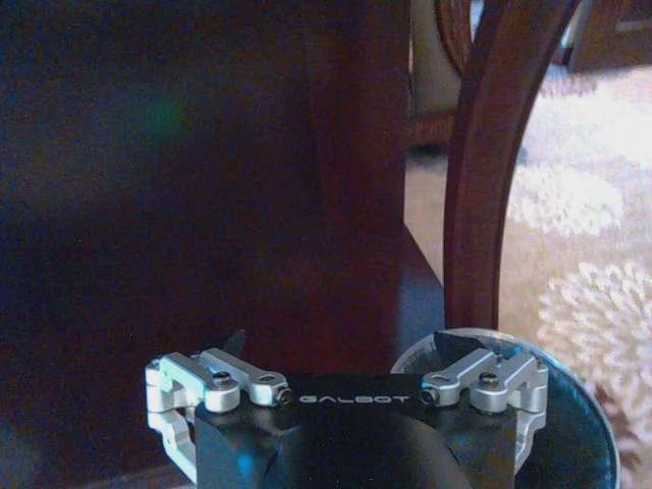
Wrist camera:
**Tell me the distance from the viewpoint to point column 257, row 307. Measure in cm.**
81.9

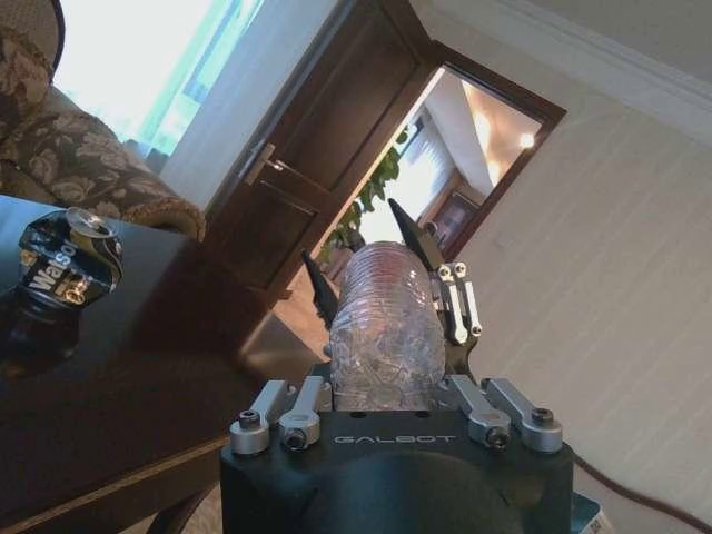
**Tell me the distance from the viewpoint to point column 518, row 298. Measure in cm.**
252.5

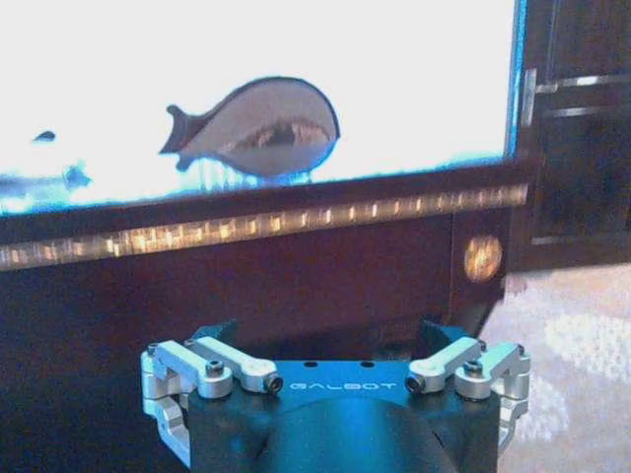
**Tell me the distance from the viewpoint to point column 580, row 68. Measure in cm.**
157.8

